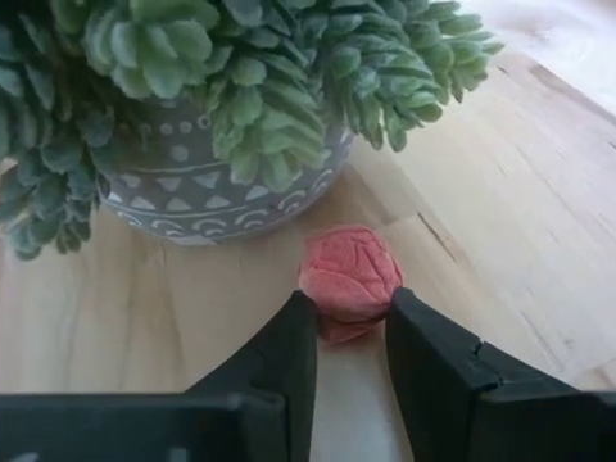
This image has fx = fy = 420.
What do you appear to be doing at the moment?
Grasping a small object

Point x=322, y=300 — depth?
about 10.1 cm

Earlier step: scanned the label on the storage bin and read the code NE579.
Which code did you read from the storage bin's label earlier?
The code I read was NE579.

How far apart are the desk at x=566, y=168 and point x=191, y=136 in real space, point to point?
about 12.9 cm

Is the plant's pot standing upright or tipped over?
The pot is standing upright.

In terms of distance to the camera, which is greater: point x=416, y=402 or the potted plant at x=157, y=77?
point x=416, y=402

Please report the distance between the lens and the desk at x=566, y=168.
about 14.5 cm

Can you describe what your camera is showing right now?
My dark gripper fingers are around a crumpled reddish-pink object on a light wooden surface, beside a green succulent-like plant in a grey pot with white patterns.

